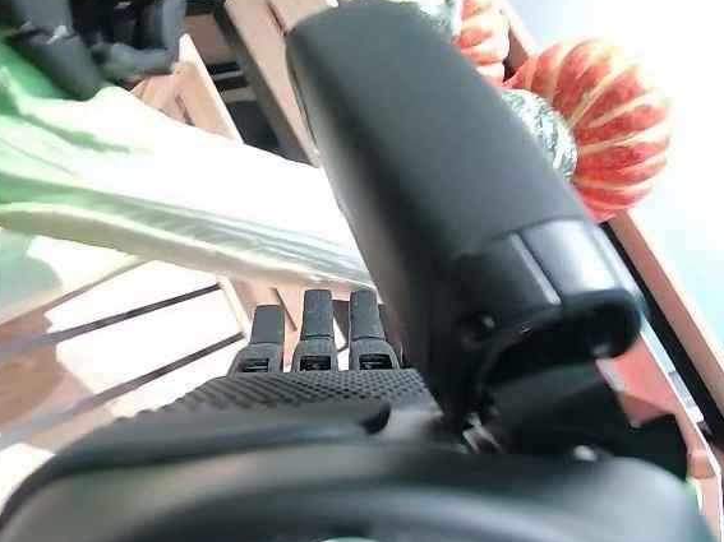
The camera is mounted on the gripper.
The picture puts the point at (x=196, y=358) at a depth of 18.7 inches.
The distance from the point at (x=196, y=358) to the point at (x=295, y=13) is 16.2 inches.
Looking at the point at (x=110, y=314) and the point at (x=68, y=54), the one further back is the point at (x=110, y=314).
Weighing the point at (x=49, y=23) against the point at (x=175, y=366) for camera distance, the nearer is the point at (x=49, y=23).
Measured in 3D, the distance from the point at (x=175, y=366) to the point at (x=68, y=54) is 14.1 inches.
Straight-line distance, the point at (x=582, y=188) to the point at (x=110, y=314): 21.8 inches.
The depth at the point at (x=582, y=188) is 17.6 inches.
